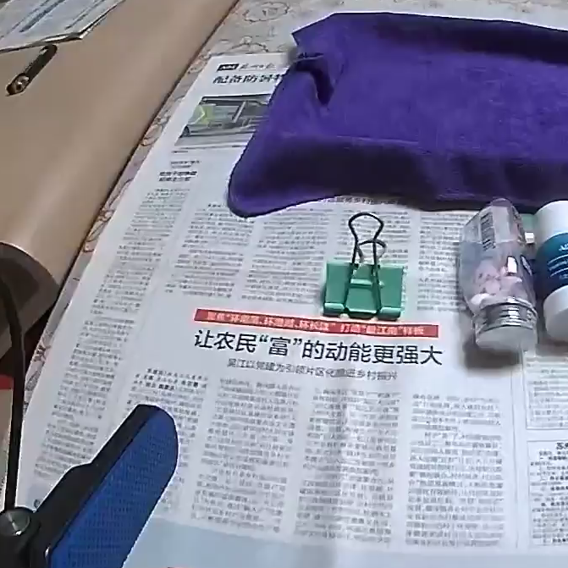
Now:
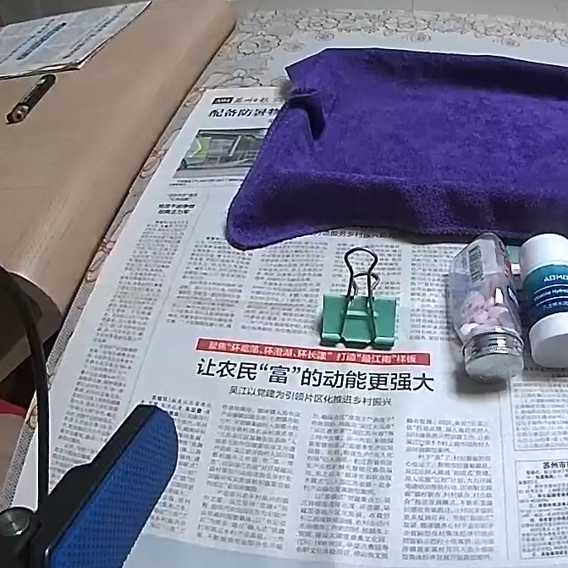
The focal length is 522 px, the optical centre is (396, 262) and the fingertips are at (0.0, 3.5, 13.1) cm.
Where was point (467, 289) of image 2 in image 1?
[479, 259]
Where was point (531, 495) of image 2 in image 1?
[543, 478]
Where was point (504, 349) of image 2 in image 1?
[517, 321]
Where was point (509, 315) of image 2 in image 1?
[522, 285]
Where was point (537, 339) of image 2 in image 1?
[552, 311]
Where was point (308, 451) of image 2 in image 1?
[309, 428]
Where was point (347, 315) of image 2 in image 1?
[351, 284]
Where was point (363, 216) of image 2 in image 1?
[371, 182]
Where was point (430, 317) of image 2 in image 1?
[439, 287]
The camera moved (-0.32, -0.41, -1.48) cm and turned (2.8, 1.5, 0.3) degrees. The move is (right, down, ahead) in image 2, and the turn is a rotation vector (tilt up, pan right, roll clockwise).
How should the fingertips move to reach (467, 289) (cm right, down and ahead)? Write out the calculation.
Match in image 1: (479, 259)
Lens distortion: small
Corrected for the turn = (479, 259) rotated by (-2.8, -1.5, -0.3) degrees = (465, 284)
Shift in y = 284 − 289 = -5 px, too small to triangulate
Estimated depth ≈ 28.5 cm
Right of the camera = (x − centre x) × depth / focal length = (467 − 396) × 28.5 / 522 = 3.9 cm
Down from the camera = (y − centre y) × depth / focal length = (289 − 262) × 28.5 / 522 = 1.5 cm
Offset = (right, down, depth) − fingertips = (3.9, 1.5, 28.5) − (0.0, 3.5, 13.1) = (3.9, -2.0, 15.4) cm
Would closing now pinch that exact spot? no
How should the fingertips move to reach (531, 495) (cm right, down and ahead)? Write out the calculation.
Match in image 1: (543, 478)
Lens distortion: too large to triangulate
Estimated depth ≈ 22.9 cm
Right of the camera ≈ 6.5 cm
Down from the camera ≈ 11.3 cm
Offset = (right, down, depth) − fingertips = (6.5, 11.3, 22.9) − (0.0, 3.5, 13.1) = (6.5, 7.8, 9.8) cm
Would closing now pinch that exact spot? no
